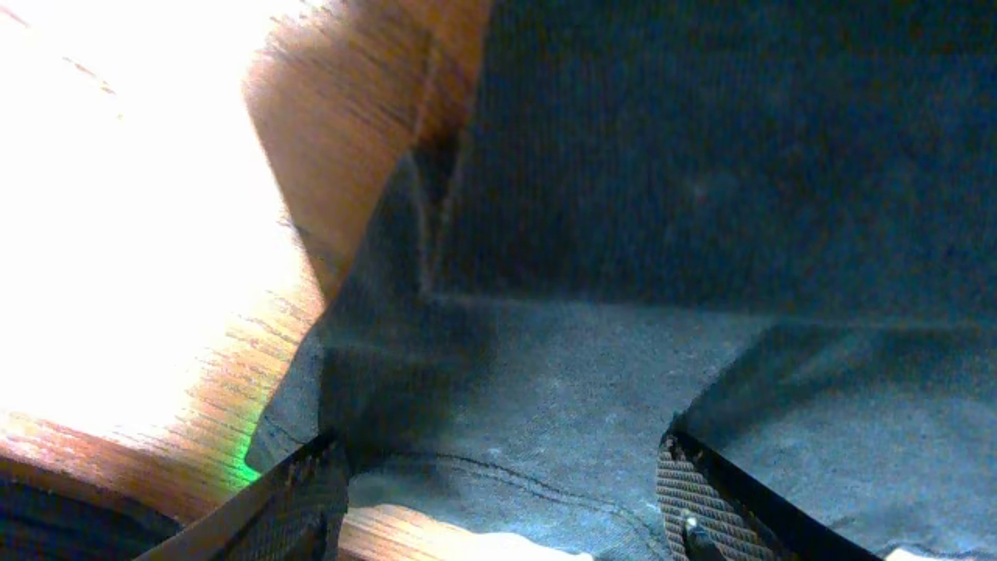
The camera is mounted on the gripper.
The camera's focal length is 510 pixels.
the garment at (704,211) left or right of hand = right
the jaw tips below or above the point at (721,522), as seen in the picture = above
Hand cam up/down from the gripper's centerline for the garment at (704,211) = up
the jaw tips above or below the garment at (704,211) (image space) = below
